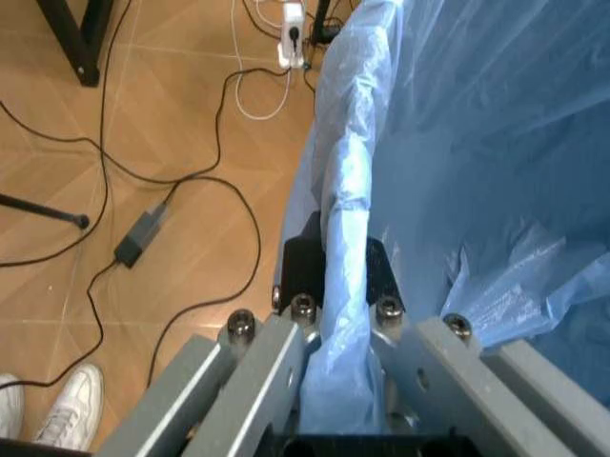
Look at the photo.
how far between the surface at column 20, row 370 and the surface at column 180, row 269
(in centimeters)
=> 42 centimeters
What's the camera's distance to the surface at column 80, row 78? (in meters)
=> 1.05 meters
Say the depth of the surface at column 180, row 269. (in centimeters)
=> 92 centimeters
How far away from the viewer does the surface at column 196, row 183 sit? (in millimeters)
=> 1015 millimeters
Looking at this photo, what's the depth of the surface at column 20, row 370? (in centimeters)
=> 78 centimeters
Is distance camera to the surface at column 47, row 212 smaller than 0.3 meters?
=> No
